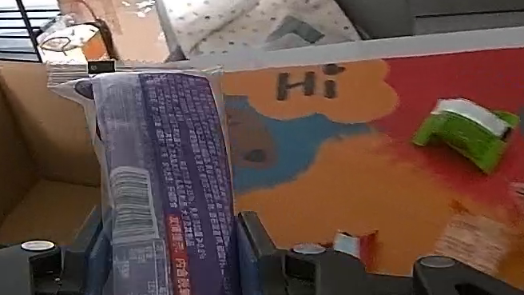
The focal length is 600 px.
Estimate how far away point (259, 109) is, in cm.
47.6
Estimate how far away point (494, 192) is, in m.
0.330
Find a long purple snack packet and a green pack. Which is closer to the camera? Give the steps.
Long purple snack packet: pixel (169, 190), depth ≈ 13.4 cm
Green pack: pixel (466, 123), depth ≈ 35.5 cm
Comparison: 13.4 < 35.5
Closer: long purple snack packet
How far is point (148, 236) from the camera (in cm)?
12.5
